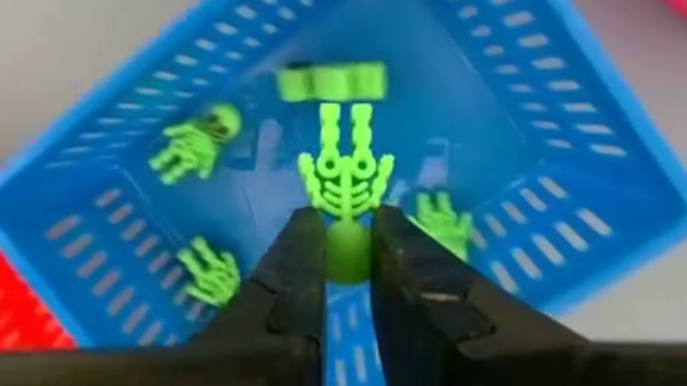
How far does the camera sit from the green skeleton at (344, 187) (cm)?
10.5 cm
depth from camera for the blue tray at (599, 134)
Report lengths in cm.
14.7 cm
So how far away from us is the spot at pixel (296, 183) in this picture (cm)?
19.1 cm
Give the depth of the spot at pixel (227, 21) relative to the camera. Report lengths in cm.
13.8 cm
